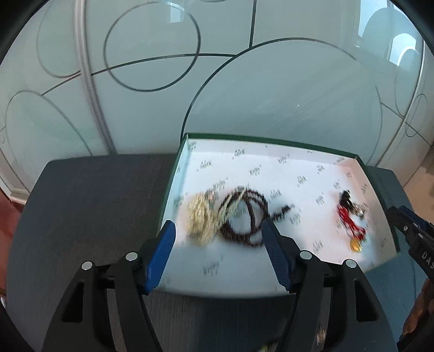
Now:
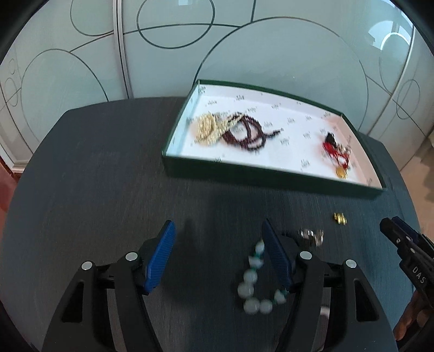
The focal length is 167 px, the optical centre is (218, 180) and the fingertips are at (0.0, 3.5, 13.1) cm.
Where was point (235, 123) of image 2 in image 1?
[235, 206]
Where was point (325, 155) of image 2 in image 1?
[339, 224]
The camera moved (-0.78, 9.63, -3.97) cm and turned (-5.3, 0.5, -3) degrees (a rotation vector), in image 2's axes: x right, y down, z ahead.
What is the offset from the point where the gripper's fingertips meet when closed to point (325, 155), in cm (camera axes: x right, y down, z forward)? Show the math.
Match in image 1: (339, 224)
Lens distortion: too large to triangulate
Depth by eye ≈ 23.2 cm
Right of the camera ≈ 17.7 cm
Down from the camera ≈ -4.3 cm
From the fingertips = (right, down, depth) − fingertips = (17.7, -4.3, 23.2) − (0.0, 3.5, 13.1) = (17.7, -7.8, 10.1) cm
Between the fingers? no
